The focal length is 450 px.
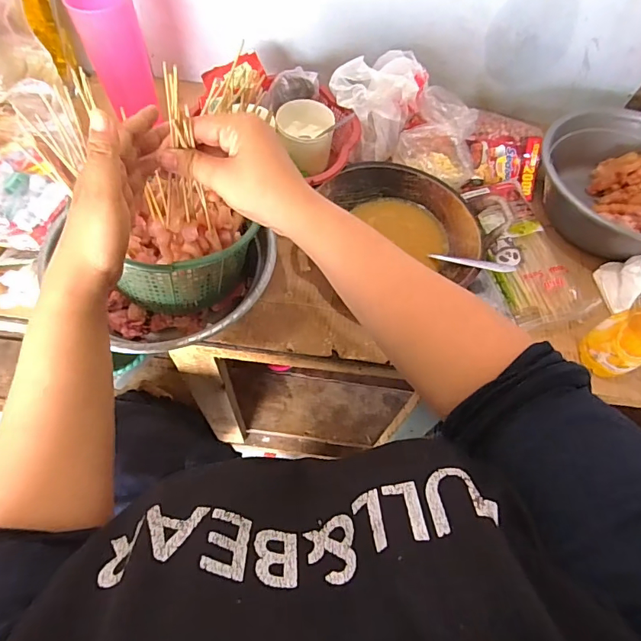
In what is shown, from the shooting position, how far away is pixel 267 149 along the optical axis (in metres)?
0.325

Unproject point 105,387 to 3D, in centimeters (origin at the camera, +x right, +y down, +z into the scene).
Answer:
(-16.3, 5.1, 34.3)

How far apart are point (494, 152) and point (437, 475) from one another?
585 millimetres

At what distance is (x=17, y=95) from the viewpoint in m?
0.509

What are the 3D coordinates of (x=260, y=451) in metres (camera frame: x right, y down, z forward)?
(-0.133, 0.291, 1.007)

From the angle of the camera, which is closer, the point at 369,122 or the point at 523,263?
the point at 523,263

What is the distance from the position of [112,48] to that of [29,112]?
13.7 centimetres

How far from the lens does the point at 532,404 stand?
0.916 ft

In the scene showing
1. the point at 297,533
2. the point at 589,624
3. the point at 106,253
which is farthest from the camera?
the point at 106,253

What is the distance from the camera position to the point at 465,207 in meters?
0.579

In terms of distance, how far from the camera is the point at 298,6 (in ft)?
2.155

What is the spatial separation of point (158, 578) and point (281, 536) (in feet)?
0.218

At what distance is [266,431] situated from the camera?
100.1 cm

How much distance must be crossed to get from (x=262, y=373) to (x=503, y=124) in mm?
674

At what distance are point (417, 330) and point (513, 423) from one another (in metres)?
0.085

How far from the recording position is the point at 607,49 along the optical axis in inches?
25.27

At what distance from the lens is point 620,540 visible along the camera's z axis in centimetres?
18.6

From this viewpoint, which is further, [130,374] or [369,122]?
[130,374]

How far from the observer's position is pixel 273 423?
39.62 inches

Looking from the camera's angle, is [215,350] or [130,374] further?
[130,374]

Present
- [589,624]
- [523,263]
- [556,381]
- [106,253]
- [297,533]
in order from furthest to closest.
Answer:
[523,263], [106,253], [556,381], [297,533], [589,624]

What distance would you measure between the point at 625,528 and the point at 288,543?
0.154 m

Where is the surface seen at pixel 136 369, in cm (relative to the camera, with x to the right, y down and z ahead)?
(-42.2, 11.3, 103.5)
